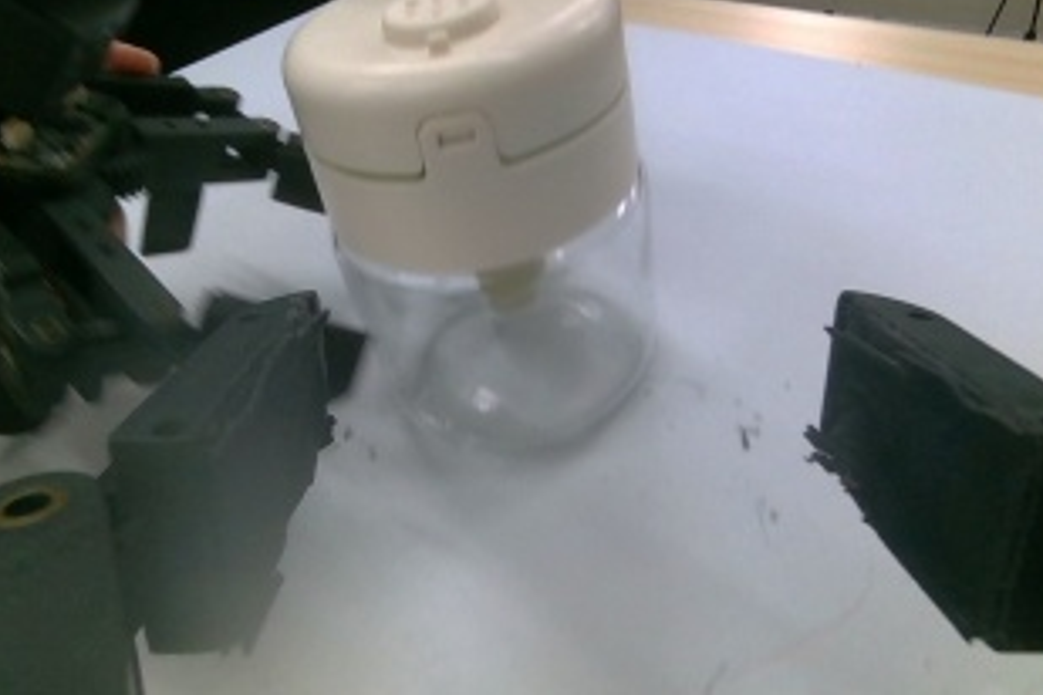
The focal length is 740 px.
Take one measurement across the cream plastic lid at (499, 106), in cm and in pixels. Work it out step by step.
Actual size ≈ 6.9 cm
Endpoints: (302, 132), (626, 91)
Apparent size = √((626 - 302)² + (132 - 91)²) = 327 px
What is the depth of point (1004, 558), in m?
0.07
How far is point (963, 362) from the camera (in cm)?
7.8
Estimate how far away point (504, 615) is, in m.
0.17
